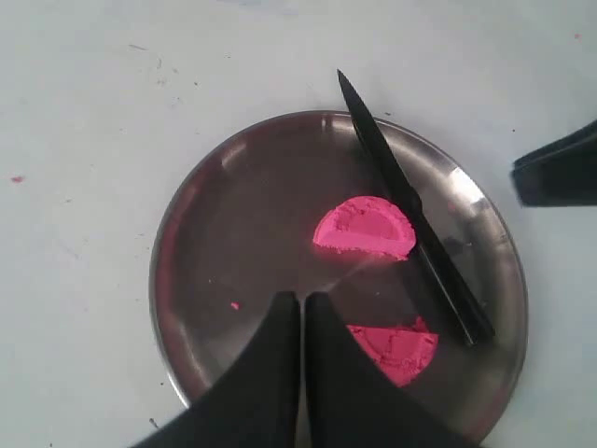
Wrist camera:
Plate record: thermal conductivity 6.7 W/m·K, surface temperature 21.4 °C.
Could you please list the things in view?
Plate, knife, two pink pieces, pale tabletop, dark gripper parts
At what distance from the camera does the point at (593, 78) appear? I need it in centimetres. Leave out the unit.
46.1
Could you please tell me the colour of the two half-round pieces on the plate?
Bright pink
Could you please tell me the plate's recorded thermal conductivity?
6.7 W/m·K
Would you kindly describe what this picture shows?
A round, dark plate on a pale, speckled surface holds two cut pieces of a soft-looking material and a slim knife, with dark gripper parts at the edges of the view.
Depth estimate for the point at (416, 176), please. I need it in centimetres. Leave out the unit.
37.4
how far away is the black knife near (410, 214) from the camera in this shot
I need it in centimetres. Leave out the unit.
34.2
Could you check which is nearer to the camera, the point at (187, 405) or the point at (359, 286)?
point at (187, 405)
